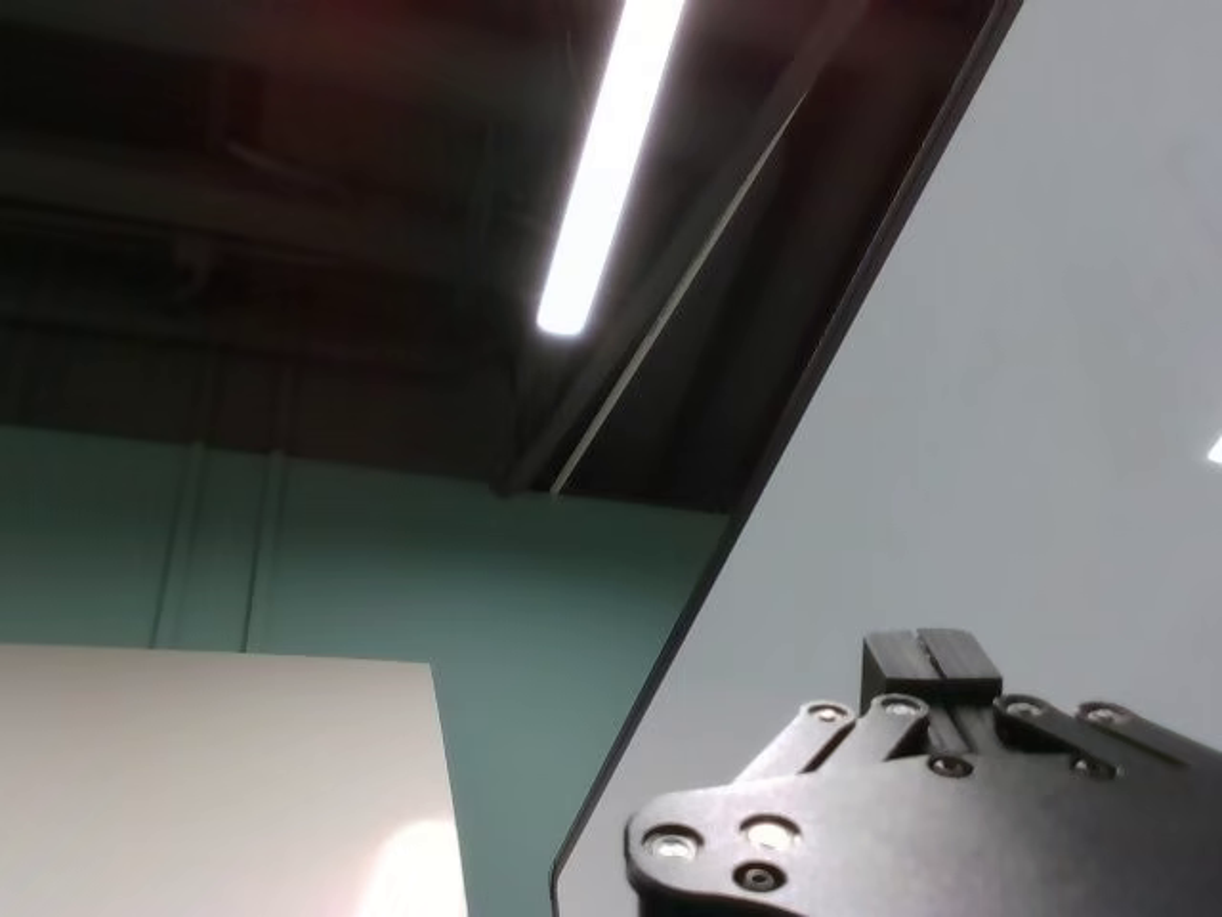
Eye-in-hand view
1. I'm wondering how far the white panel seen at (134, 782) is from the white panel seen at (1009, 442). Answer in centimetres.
Approximately 142.5 cm
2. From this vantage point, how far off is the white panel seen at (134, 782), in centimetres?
Approximately 155.7 cm
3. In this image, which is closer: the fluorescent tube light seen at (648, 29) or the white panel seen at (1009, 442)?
The white panel
